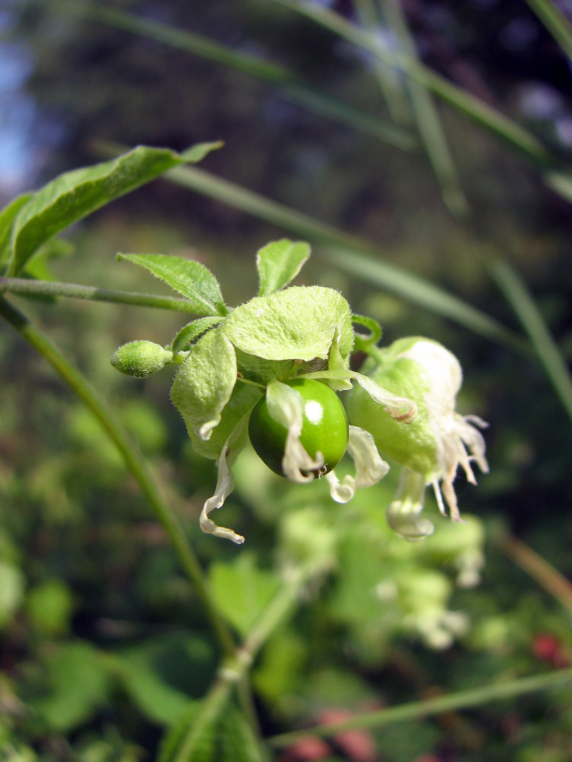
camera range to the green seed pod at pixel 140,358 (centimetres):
7
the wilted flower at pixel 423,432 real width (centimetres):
1
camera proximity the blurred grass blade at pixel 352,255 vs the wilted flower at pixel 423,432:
wilted flower
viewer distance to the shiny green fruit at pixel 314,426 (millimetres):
68
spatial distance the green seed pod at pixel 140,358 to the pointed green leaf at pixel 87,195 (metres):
0.02
